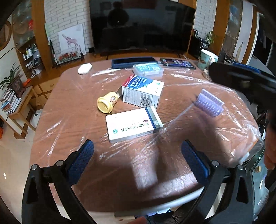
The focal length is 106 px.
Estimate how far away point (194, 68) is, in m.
0.35
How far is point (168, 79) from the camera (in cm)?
29.2
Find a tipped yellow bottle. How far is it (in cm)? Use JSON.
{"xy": [107, 102], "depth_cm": 18.7}
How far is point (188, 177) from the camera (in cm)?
13.2
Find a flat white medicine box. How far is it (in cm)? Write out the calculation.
Position in the image: (133, 123)
Endpoints: (107, 129), (159, 118)
Span in pixels = sqrt((159 - 107)^2 + (129 - 118)^2) = 53 px
True span ≈ 9.1 cm
Depth = focal length * true span / span in pixels = 106 * 9.1 / 53 = 18.2 cm
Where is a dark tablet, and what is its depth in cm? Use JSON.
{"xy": [134, 62], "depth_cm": 32.2}
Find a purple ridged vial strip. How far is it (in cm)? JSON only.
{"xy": [209, 103], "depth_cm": 20.2}
